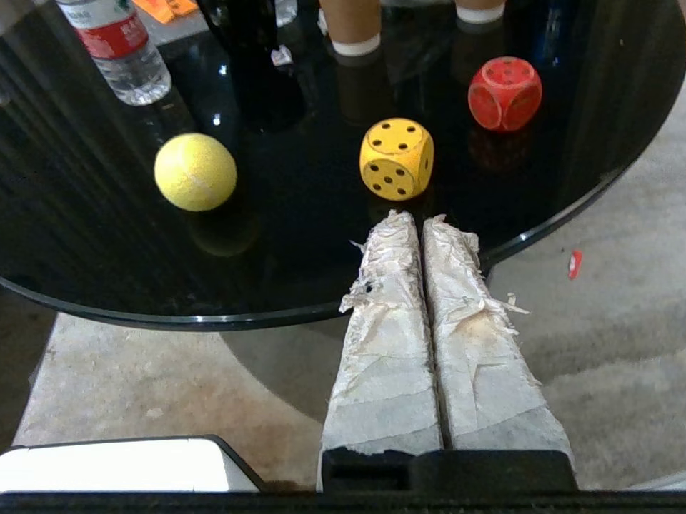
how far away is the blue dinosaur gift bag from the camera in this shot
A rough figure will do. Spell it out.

No blue dinosaur gift bag in this image.

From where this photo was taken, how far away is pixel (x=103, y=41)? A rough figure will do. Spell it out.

Forty-eight centimetres.

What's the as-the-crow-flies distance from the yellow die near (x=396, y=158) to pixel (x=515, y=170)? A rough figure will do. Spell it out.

Eleven centimetres.

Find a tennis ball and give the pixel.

(x=194, y=172)

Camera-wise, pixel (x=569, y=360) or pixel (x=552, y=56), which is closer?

Pixel (x=552, y=56).

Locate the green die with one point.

Green die not visible.

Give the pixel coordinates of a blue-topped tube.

No blue-topped tube in view.

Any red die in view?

Yes.

